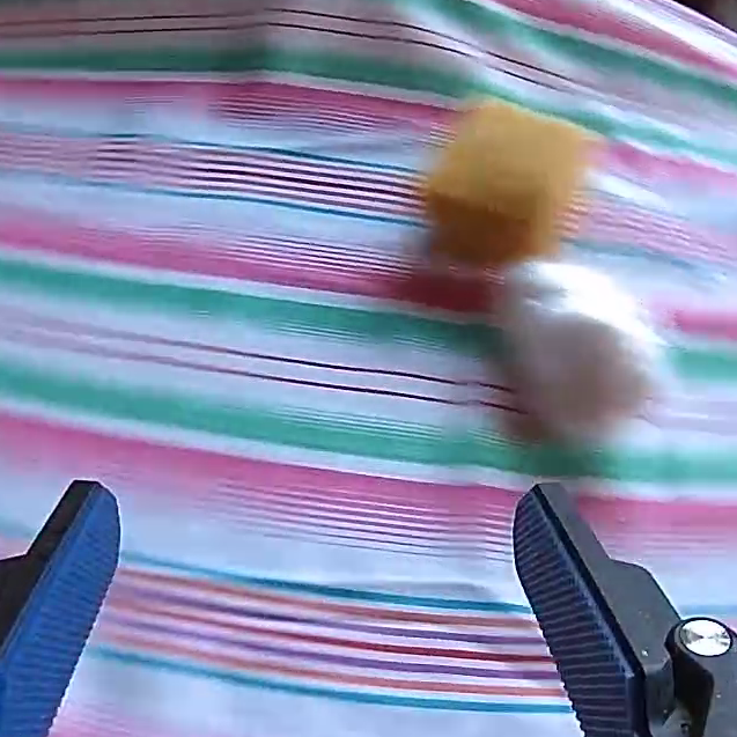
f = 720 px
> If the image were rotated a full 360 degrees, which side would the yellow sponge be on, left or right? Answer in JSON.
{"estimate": "right"}
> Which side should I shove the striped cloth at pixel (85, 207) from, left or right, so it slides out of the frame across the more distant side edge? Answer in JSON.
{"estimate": "left"}
